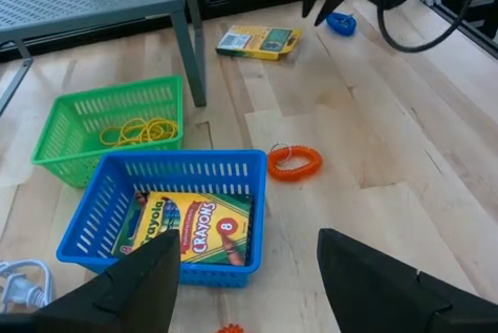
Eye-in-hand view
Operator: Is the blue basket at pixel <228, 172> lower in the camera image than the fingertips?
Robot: No.
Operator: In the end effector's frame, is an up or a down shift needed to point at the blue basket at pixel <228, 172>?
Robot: down
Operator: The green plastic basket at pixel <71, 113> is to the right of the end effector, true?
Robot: No.
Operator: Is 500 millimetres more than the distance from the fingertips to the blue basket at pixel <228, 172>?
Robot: Yes.
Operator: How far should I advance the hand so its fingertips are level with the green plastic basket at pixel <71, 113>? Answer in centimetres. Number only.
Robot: 30.9
